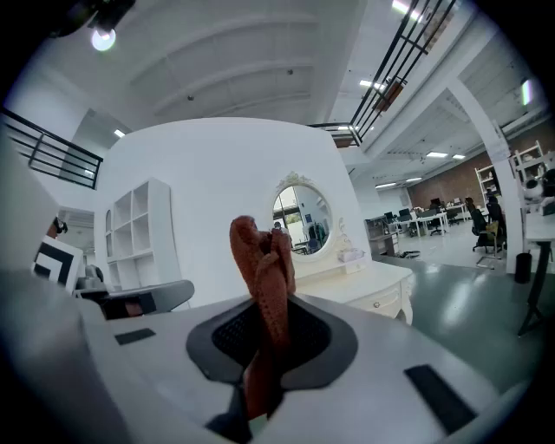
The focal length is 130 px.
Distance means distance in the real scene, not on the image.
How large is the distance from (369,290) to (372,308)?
0.091m

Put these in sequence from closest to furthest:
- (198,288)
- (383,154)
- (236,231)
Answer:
1. (236,231)
2. (198,288)
3. (383,154)

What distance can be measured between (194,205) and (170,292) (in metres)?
1.089

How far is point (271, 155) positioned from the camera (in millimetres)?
1013

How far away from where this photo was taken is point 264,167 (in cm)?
99.7

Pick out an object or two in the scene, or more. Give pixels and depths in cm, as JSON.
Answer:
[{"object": "cloth", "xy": [264, 286], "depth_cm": 8.9}]

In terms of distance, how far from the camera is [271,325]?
7.8 cm

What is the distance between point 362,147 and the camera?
8.173ft

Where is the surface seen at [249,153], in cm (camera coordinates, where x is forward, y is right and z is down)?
(101.8, -24.3, -60.1)

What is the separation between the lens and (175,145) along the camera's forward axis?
1.079m

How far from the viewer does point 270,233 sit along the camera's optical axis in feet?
0.363

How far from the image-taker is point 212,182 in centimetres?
99.9

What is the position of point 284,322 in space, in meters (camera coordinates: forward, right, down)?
(0.078, 0.004, 0.067)

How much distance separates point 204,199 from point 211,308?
111.3cm

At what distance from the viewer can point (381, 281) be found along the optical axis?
0.554 metres

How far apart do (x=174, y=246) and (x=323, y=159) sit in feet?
4.913

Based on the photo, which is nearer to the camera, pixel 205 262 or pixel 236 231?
pixel 236 231

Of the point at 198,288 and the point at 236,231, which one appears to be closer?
the point at 236,231
